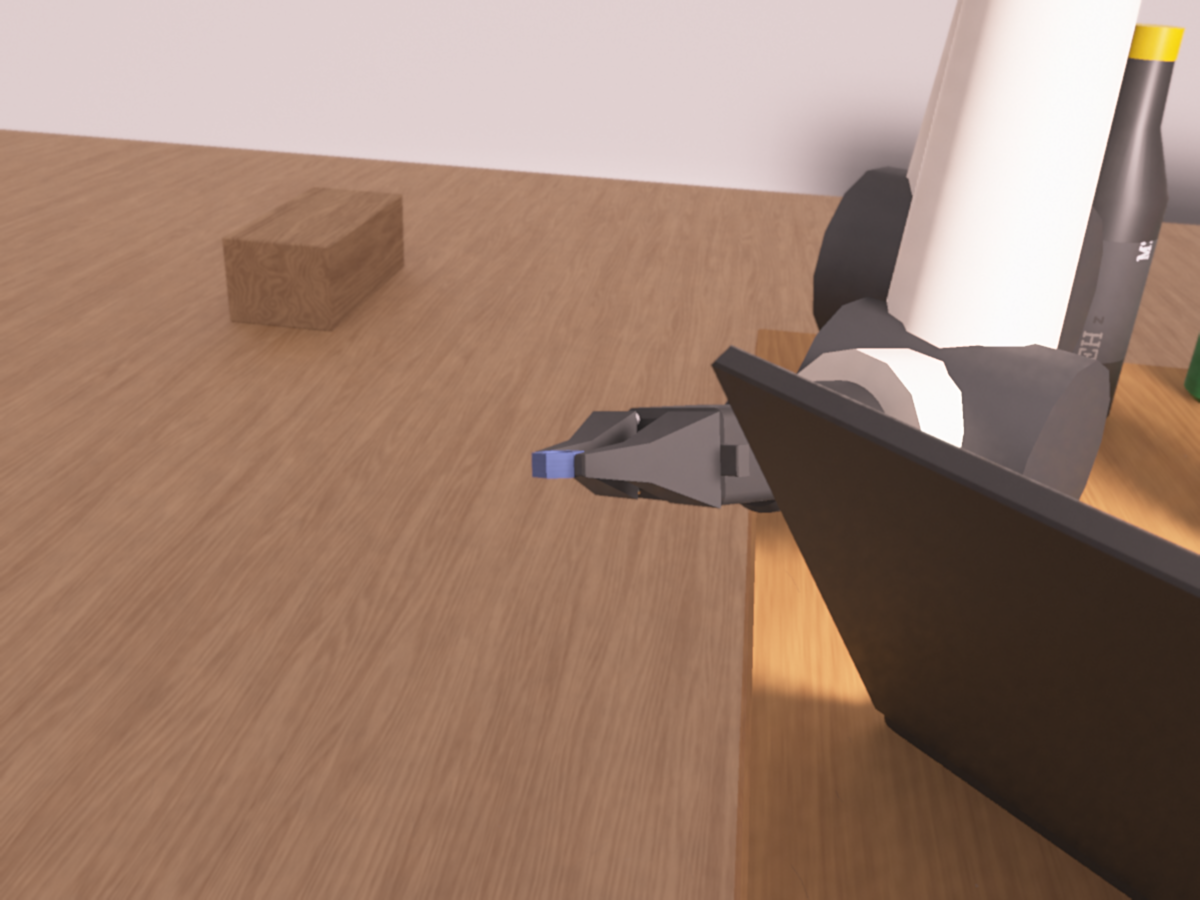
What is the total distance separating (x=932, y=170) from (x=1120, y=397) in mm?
305

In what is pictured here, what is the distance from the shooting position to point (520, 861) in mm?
1369

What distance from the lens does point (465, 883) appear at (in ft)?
4.375

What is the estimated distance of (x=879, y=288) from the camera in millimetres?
558

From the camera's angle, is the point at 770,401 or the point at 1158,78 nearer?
the point at 770,401

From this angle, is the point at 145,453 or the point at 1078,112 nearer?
the point at 1078,112

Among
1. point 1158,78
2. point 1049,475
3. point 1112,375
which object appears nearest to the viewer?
point 1049,475

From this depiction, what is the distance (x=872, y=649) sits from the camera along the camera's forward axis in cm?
35.9

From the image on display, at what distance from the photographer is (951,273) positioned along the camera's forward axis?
48.8 cm

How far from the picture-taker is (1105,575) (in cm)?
21.2

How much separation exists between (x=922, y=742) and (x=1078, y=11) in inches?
13.00

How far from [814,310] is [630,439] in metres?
0.243

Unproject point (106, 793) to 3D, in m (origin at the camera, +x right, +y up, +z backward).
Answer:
(-0.648, -0.451, -1.437)

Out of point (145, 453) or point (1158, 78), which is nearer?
point (1158, 78)

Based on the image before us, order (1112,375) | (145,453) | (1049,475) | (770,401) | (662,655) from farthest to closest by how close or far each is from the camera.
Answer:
(145,453), (662,655), (1112,375), (1049,475), (770,401)

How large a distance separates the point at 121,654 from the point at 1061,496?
173.2 centimetres

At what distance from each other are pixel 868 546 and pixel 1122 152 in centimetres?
44.7

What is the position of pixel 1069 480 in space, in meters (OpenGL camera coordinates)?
(0.214, -0.014, -0.500)

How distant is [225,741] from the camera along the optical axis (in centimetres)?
153.8

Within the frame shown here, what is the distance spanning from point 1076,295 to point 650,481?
311mm

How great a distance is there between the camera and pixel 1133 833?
303 mm

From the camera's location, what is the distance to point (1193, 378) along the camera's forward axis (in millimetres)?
724

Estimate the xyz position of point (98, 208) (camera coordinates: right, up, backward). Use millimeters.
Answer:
(-1886, 908, -4116)
